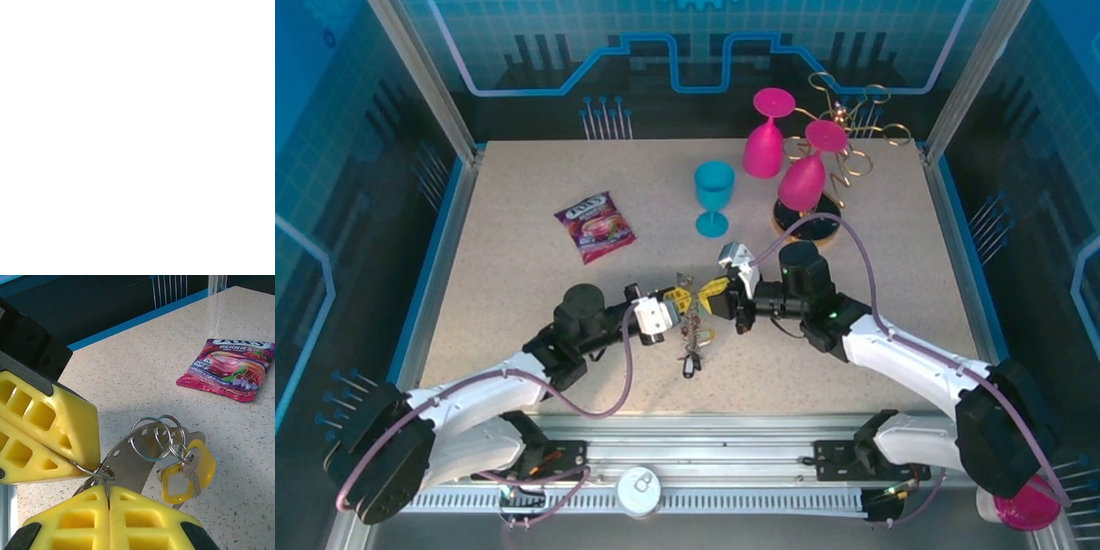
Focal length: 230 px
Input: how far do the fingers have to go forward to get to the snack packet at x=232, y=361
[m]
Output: roughly 0.314 m
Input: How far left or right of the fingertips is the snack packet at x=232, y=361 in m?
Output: right by 0.211 m
